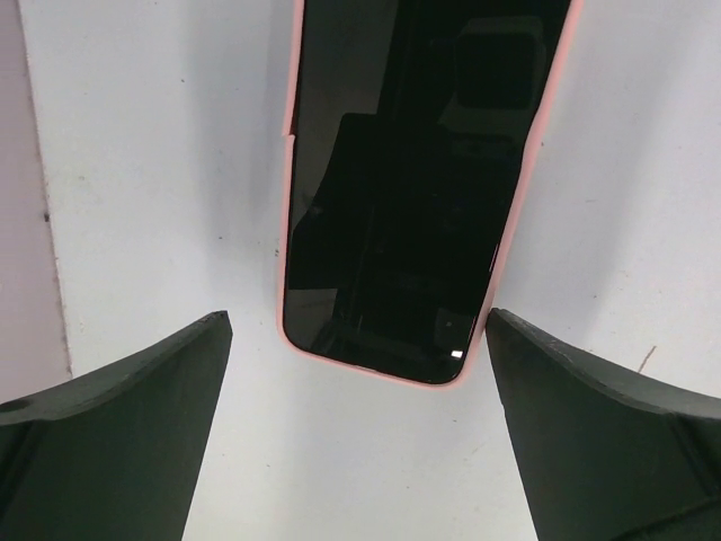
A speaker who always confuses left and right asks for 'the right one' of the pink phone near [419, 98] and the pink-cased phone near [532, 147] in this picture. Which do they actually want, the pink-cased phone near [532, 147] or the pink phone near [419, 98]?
The pink phone
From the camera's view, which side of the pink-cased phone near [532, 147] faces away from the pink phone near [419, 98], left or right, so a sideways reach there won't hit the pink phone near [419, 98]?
Right
